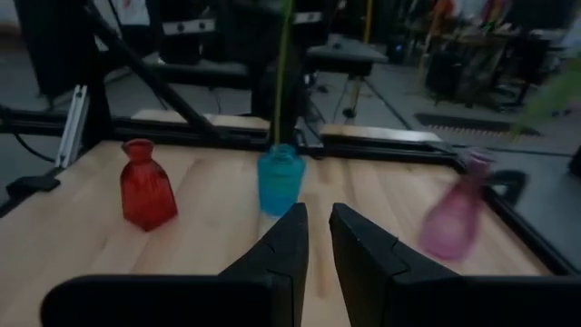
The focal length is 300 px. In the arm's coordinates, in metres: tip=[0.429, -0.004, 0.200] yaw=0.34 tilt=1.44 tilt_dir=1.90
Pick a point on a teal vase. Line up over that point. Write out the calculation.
Teal vase: at (279, 180)
Spot straight below the gripper: below the image
Error right in the image ≈ -0.019 m
Error up in the image ≈ 0.253 m
Image right, in the arm's axes = (cos(yaw), sin(yaw)) = (cos(0.34), sin(0.34)) = (0.943, 0.333)
Image up, in the arm's axes = (-sin(yaw), cos(yaw)) = (-0.333, 0.943)
Move = error right * image right + error up * image up = -0.019 * (0.943, 0.333) + 0.253 * (-0.333, 0.943) = (-0.102, 0.232) m
Target = tip + move = (0.429, -0.004) + (-0.102, 0.232) = (0.327, 0.228) m
Length of the move = sqrt((-0.102)^2 + 0.232^2) = 0.253 m
Lined up before the move (within 0.02 m)? 0.253 >= 0.02, so no
